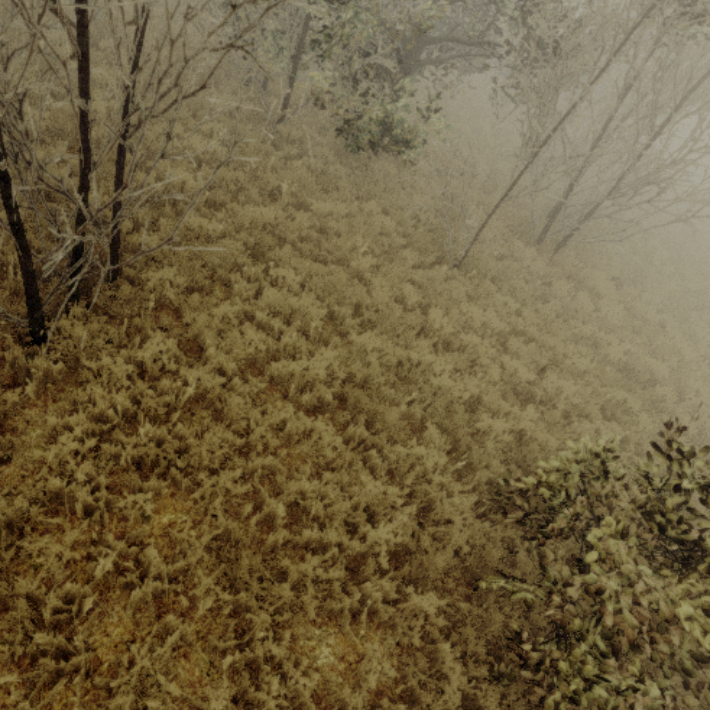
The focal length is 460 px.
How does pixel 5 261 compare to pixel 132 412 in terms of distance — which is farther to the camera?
pixel 5 261

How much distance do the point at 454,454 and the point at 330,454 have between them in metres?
1.77

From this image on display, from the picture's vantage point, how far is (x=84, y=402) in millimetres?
5081

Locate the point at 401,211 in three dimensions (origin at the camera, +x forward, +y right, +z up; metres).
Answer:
(10.29, 1.03, 3.27)

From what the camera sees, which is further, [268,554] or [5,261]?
[5,261]

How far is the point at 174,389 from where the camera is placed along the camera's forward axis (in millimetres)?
5390

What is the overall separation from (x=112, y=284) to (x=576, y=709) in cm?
667

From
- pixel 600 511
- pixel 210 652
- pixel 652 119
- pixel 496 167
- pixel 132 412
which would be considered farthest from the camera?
pixel 496 167

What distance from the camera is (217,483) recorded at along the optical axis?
15.6 feet

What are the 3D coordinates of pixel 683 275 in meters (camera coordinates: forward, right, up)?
(15.45, 10.76, 2.67)

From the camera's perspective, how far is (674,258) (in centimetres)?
1639

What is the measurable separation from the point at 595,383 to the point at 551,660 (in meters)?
5.84

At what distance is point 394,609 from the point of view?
15.6 feet

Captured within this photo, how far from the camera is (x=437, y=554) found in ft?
16.2

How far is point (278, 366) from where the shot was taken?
6137 mm

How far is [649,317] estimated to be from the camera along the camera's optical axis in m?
12.3

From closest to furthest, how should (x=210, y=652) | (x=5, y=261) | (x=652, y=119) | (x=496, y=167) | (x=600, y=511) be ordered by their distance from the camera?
1. (x=210, y=652)
2. (x=600, y=511)
3. (x=5, y=261)
4. (x=652, y=119)
5. (x=496, y=167)

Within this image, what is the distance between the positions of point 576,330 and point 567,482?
578 cm

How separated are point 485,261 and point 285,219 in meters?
4.51

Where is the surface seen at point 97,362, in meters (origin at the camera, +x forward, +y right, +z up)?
(5.30, -3.00, -0.07)

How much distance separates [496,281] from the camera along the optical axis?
411 inches

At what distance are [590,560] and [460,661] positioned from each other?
181cm

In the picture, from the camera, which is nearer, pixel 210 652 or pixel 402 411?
pixel 210 652
